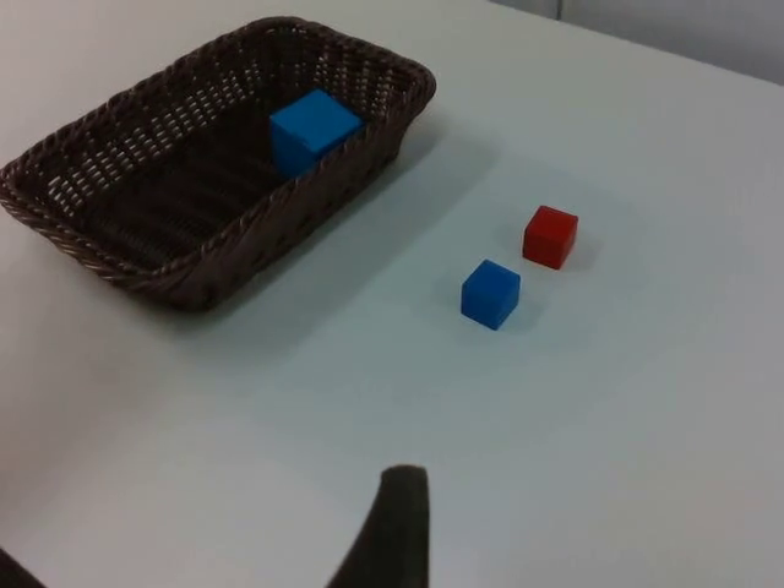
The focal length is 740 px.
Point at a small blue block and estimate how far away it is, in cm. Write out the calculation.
Position in the image: (490, 295)
Opposite edges: (476, 321), (504, 266)
Apparent size = √((504 − 476)² + (321 − 266)²) = 62 px
Real size ≈ 4.1 cm
Distance = focal length × real size ÷ apparent size = 740 × 4.1 ÷ 62 = 48.9 cm
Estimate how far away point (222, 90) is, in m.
0.628
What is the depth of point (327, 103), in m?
0.560
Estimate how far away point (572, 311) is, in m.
0.507
